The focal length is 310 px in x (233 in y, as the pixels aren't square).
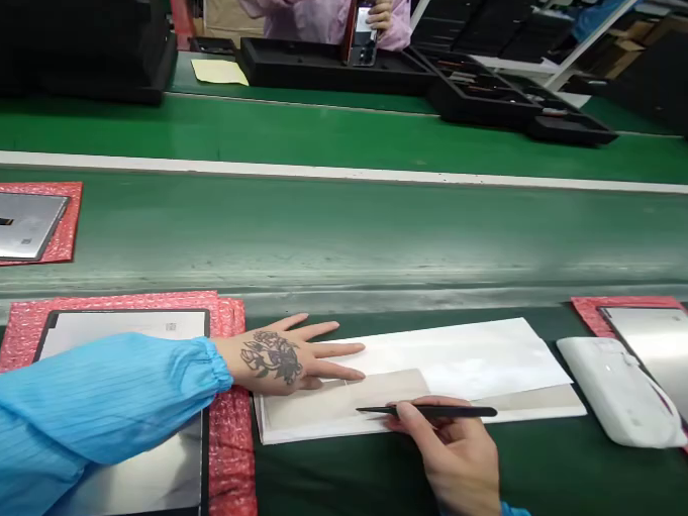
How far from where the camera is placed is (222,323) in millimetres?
295

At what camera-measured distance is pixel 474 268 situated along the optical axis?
0.553 metres

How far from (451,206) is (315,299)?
371 millimetres

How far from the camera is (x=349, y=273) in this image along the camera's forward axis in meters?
0.450

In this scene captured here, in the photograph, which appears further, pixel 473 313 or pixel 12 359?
pixel 473 313

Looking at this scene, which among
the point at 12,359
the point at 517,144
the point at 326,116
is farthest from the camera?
the point at 517,144

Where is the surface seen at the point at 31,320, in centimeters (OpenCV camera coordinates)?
(-28.6, 7.6, 22.3)

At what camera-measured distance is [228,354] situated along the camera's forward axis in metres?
0.226

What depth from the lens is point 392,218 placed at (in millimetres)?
557

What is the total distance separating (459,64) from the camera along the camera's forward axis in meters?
1.079

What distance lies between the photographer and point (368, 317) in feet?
1.308

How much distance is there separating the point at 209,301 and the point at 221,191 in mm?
273

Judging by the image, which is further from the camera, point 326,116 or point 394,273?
point 326,116

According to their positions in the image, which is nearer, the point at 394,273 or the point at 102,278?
the point at 102,278

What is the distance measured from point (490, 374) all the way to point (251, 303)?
292 millimetres

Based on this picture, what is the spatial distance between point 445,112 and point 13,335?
1.025 meters

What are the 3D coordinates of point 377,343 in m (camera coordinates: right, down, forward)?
(0.036, 0.131, 0.377)

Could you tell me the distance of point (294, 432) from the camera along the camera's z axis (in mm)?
276

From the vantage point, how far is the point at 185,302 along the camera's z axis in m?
0.291

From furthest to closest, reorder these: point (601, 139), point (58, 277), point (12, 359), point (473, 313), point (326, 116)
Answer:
1. point (601, 139)
2. point (326, 116)
3. point (473, 313)
4. point (58, 277)
5. point (12, 359)

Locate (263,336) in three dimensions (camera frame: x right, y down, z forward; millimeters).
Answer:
(-74, 99, 281)

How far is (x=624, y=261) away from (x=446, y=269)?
36.9 centimetres

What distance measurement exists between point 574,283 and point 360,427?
1.534 ft
